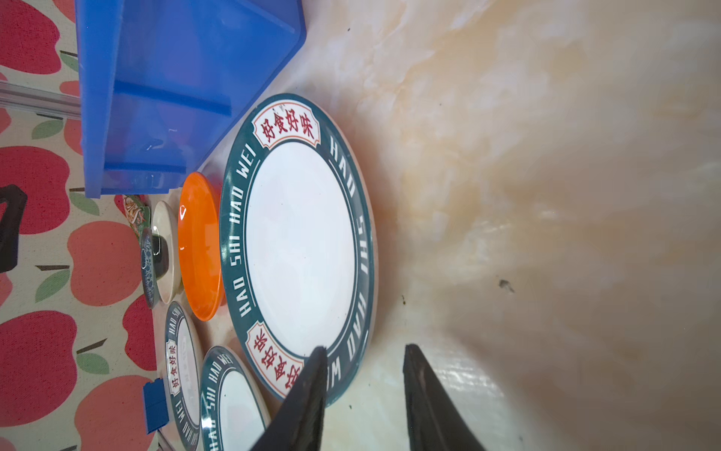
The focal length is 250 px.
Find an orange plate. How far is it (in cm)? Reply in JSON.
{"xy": [199, 243], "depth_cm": 30.5}
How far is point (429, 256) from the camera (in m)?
0.109
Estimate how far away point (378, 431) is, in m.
0.132
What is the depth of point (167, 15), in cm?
12.3
